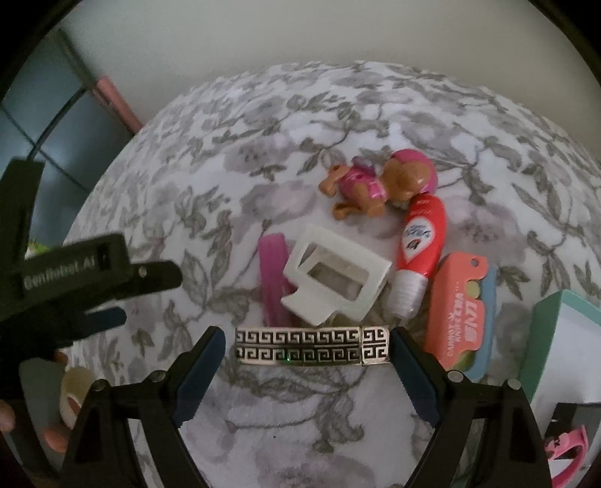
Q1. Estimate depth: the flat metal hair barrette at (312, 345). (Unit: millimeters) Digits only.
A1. 103

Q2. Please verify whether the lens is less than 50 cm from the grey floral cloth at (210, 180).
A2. yep

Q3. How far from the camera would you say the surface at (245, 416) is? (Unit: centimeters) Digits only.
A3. 12.0

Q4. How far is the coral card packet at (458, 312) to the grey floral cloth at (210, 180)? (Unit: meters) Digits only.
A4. 0.240

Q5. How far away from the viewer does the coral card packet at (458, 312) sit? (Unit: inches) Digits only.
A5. 3.7

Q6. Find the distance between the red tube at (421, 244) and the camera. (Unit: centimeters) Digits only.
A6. 11.5

